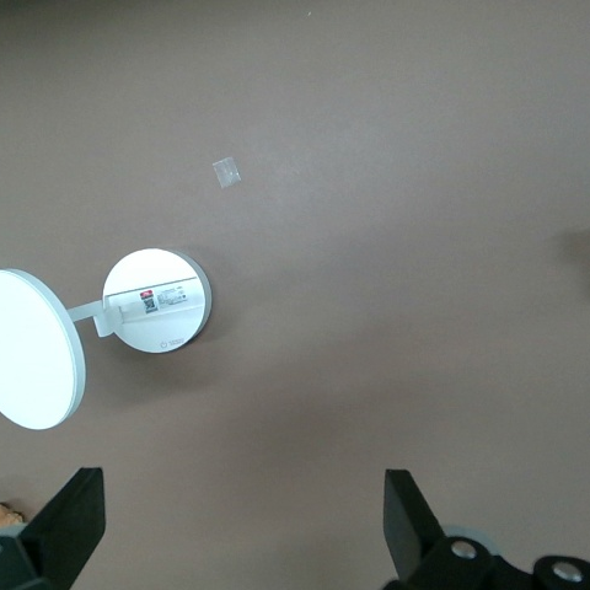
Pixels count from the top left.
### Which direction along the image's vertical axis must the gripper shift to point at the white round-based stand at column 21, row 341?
up

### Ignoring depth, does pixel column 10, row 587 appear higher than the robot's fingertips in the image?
no

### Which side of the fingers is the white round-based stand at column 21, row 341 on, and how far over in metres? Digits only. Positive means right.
-0.165

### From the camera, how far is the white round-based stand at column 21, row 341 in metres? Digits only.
0.327

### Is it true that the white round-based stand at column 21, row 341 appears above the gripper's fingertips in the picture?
yes

